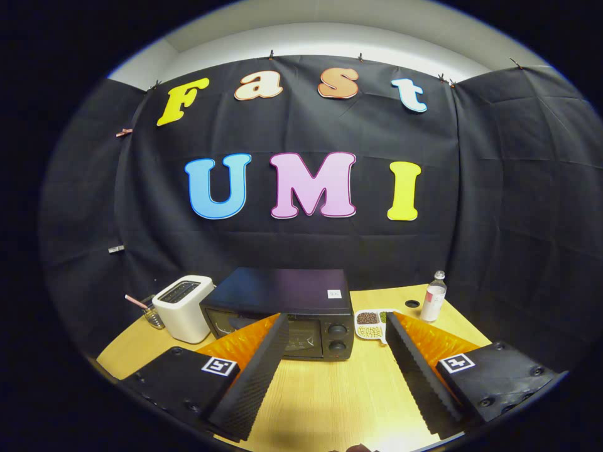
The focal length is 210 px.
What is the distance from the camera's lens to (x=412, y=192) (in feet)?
2.95

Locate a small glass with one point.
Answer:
[150, 312]

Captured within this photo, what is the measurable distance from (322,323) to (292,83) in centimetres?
111.7

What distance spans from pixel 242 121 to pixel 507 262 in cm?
149.9

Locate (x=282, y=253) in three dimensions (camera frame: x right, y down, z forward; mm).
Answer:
(-87, 144, 929)

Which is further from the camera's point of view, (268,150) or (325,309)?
(268,150)

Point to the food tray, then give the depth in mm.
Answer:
(372, 325), 496 mm

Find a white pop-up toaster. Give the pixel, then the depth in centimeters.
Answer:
[183, 307], 43.2 centimeters

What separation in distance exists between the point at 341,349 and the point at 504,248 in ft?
3.15

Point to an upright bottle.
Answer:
(433,296)

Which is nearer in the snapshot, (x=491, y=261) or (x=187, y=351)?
(x=187, y=351)

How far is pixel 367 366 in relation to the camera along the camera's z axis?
34.5 cm

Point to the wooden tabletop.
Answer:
(329, 389)

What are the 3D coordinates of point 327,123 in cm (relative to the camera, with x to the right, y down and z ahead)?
(10.0, -54.3, 84.0)

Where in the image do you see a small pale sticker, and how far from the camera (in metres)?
(334,294), 0.418 metres

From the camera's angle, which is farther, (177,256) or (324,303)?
(177,256)

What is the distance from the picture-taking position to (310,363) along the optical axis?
1.246 ft

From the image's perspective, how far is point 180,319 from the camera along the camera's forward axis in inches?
16.49

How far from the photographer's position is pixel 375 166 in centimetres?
87.6

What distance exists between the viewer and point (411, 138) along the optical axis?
860 mm

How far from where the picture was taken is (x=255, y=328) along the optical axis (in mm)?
121

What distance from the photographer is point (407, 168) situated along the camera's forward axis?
0.88 meters

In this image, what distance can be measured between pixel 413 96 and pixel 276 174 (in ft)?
3.06
